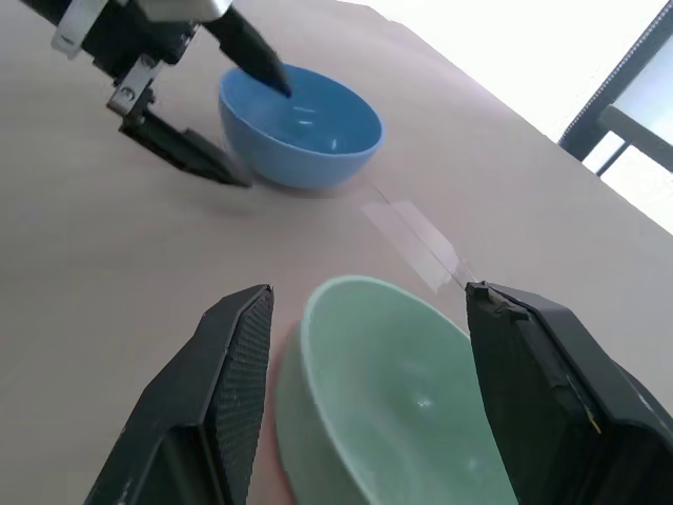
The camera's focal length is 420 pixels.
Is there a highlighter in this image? no
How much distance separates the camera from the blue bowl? 368 mm
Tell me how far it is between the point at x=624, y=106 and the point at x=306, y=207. 848 mm
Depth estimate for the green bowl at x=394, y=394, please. 224 mm
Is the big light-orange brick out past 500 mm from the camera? I can't tell, because I don't see any big light-orange brick.
